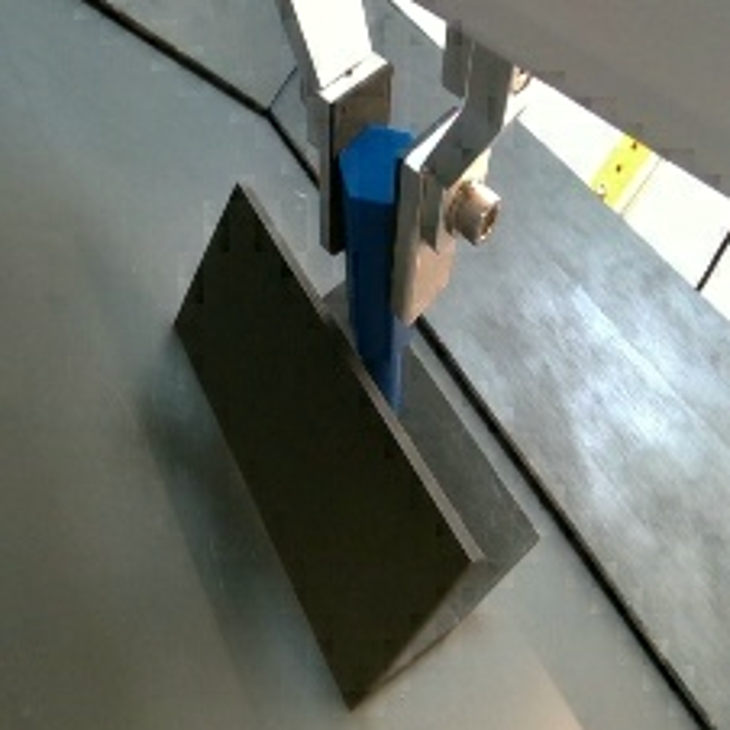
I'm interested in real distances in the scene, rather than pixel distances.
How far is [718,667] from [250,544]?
28.7cm

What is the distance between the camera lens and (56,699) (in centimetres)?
9.1

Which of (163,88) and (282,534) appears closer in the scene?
(282,534)

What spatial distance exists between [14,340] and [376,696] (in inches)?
4.88

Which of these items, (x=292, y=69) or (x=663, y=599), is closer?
(x=663, y=599)

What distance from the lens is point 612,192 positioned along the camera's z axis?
1.586 feet

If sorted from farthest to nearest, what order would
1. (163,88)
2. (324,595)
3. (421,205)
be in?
(163,88), (324,595), (421,205)

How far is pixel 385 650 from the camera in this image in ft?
0.423

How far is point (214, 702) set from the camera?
11.1 cm

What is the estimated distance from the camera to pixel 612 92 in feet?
0.203

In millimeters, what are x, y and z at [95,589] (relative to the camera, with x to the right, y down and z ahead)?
(-59, 37, 108)

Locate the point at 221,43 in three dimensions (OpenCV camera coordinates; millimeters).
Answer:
(-128, -214, 441)

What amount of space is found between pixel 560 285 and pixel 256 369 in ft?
1.021

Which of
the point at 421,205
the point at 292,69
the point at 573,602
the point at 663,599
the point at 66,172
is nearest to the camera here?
the point at 421,205

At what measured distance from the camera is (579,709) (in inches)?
8.29

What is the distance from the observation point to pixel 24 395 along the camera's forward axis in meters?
0.125

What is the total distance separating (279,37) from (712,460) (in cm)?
45.7

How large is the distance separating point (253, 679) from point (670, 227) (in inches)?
20.71

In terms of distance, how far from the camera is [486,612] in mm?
208

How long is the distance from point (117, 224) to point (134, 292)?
3.5 cm

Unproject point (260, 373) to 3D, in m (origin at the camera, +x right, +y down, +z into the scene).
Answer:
(-0.033, 0.002, 0.160)

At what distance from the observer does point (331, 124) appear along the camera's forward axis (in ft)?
0.420

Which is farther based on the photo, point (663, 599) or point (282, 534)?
point (663, 599)
